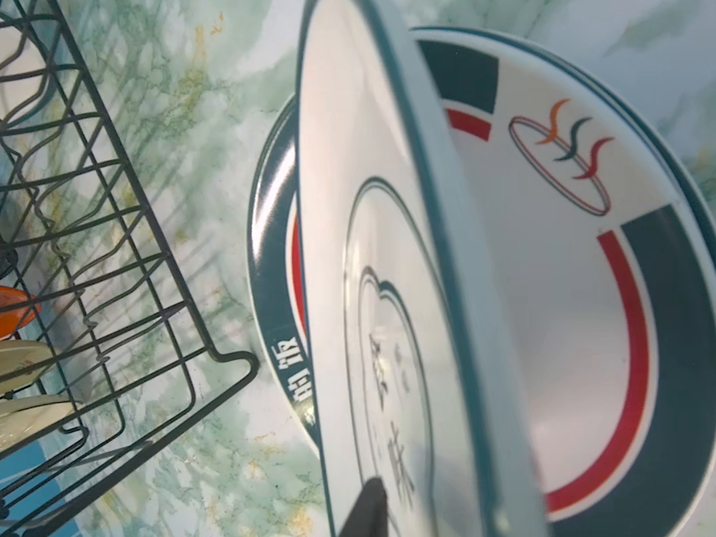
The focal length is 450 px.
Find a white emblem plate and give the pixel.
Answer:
(384, 272)

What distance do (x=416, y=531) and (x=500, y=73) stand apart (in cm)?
10.2

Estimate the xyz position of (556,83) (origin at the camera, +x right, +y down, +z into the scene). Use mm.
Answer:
(48, -42, 99)

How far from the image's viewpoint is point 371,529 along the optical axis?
8.1 cm

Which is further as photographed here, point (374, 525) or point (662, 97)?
point (662, 97)

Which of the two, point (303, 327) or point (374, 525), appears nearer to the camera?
point (374, 525)

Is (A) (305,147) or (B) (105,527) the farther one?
(B) (105,527)

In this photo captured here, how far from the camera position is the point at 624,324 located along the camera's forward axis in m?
0.112

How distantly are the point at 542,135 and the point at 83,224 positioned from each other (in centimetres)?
39.2

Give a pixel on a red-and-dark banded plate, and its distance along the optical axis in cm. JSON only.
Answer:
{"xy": [626, 307], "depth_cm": 11.0}

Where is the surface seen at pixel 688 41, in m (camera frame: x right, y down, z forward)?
(0.085, -0.055, 0.100)

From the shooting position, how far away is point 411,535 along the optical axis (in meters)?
0.096

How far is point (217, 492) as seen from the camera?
38.3 cm

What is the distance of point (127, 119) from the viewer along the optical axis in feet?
1.011

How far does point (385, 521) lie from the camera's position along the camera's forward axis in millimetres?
91

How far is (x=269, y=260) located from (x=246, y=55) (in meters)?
0.095

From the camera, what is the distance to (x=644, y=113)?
11.2cm

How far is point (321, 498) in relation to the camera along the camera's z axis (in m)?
0.283

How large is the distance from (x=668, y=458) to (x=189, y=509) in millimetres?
424
